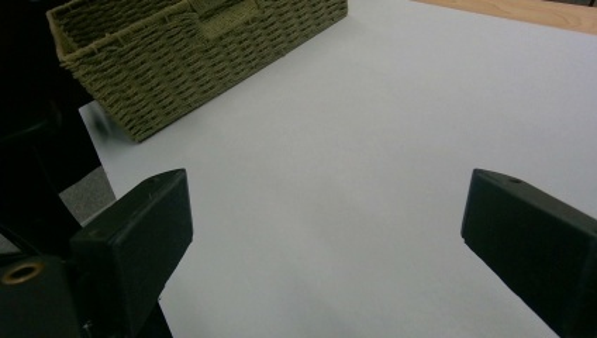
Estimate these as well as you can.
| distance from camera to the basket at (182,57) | 37.2 centimeters |
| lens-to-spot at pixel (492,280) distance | 20.4 centimeters |
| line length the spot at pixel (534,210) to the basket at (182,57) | 38.8 centimeters |
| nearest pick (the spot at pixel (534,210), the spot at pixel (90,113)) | the spot at pixel (534,210) |
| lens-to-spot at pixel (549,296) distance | 6.8 centimeters |
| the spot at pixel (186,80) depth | 38.8 centimeters |
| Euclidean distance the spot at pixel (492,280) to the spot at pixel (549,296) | 16.2 centimeters |
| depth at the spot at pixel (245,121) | 37.3 centimeters |
